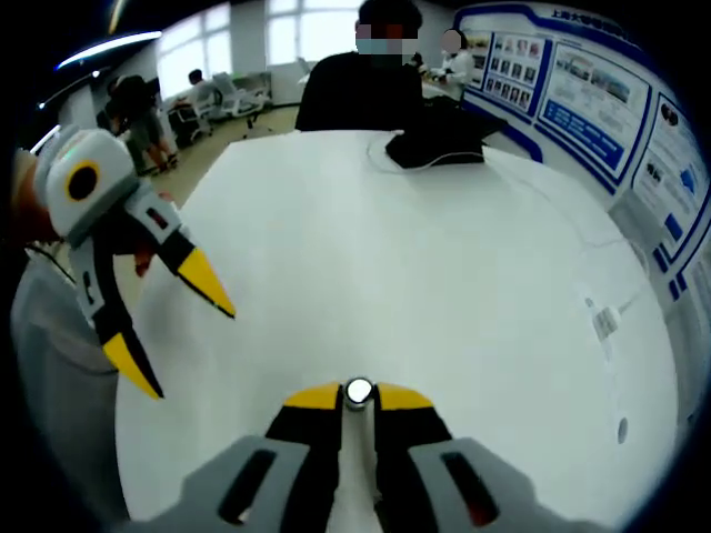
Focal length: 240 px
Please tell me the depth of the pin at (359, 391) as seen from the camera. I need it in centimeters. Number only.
10.6

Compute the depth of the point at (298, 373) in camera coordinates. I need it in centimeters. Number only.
16.1

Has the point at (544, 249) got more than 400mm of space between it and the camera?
No

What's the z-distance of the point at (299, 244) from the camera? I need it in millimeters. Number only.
239

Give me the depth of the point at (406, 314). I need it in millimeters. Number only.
197

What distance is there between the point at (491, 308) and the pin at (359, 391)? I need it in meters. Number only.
0.165

